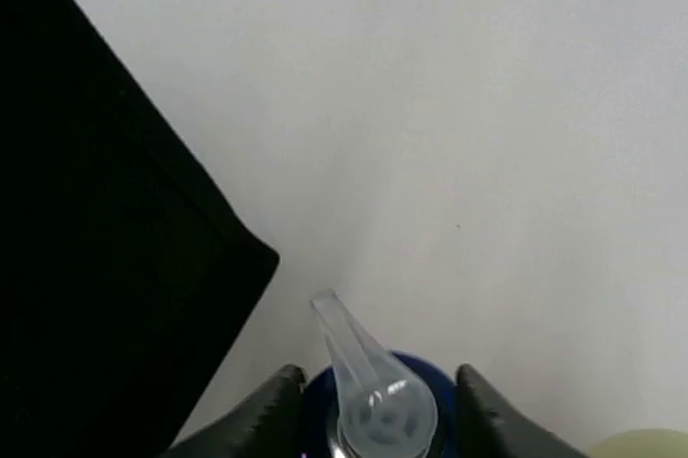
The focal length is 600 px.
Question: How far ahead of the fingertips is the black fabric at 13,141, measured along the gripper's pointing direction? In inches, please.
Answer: 2.3 inches or so.

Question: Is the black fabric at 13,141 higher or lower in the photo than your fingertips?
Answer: The black fabric at 13,141 is higher in the photo.

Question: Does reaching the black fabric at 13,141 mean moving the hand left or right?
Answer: Hmm, left.

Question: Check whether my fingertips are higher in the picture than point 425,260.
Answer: No.

